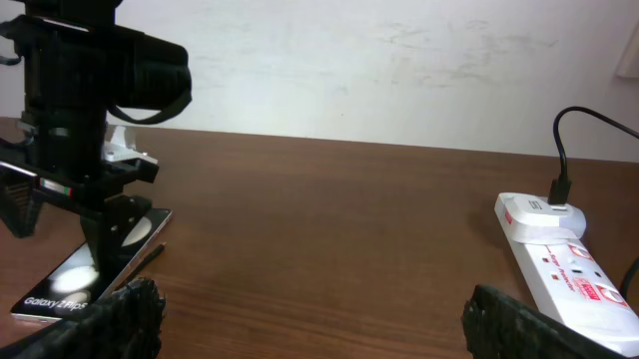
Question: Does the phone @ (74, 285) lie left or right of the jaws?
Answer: Relative to my fingers, the phone @ (74, 285) is on my left.

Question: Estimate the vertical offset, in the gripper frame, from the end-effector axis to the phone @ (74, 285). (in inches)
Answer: The TCP, moving up or down in gripper coordinates to center on the phone @ (74, 285), needs to go 6.0 in down.

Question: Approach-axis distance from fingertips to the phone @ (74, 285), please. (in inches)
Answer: The approach depth from the fingertips to the phone @ (74, 285) is about 6.5 in.

